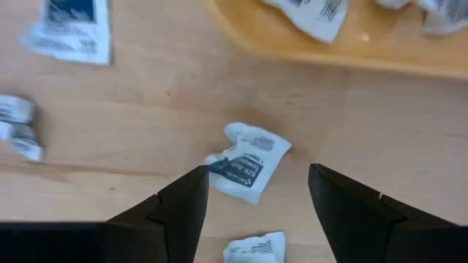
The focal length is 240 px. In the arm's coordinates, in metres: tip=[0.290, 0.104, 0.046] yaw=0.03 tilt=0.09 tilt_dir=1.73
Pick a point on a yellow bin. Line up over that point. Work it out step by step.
Yellow bin: at (278, 42)
Going straight down, the gripper lands at: (253, 142)
Gap right in the image ~ 0.014 m
Gap up in the image ~ 0.062 m
Image right, in the arm's axes = (cos(yaw), sin(yaw)) = (cos(0.03), sin(0.03)) = (1.000, 0.030)
Image up, in the arm's axes = (-sin(yaw), cos(yaw)) = (-0.030, 1.000)
Move = gap right * image right + gap up * image up = 0.014 * (1.000, 0.030) + 0.062 * (-0.030, 1.000) = (0.012, 0.062) m
New position = tip + move = (0.290, 0.104) + (0.012, 0.062) = (0.302, 0.166) m
Distance to move = sqrt(0.012**2 + 0.062**2) = 0.063 m
Already lined up (within 0.02 m)? 0.063 >= 0.02, so no
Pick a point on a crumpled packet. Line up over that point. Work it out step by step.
Crumpled packet: at (247, 161)
Going straight down, the gripper lands at: (253, 142)
Gap right in the image ~ -0.003 m
Gap up in the image ~ -0.013 m
Image right, in the arm's axes = (cos(yaw), sin(yaw)) = (cos(0.03), sin(0.03)) = (1.000, 0.030)
Image up, in the arm's axes = (-sin(yaw), cos(yaw)) = (-0.030, 1.000)
Move = gap right * image right + gap up * image up = -0.003 * (1.000, 0.030) + (-0.013) * (-0.030, 1.000) = (-0.003, -0.013) m
New position = tip + move = (0.290, 0.104) + (-0.003, -0.013) = (0.287, 0.091) m
Distance to move = sqrt((-0.003)**2 + (-0.013)**2) = 0.013 m
Already lined up (within 0.02 m)? 0.013 < 0.02, so yes
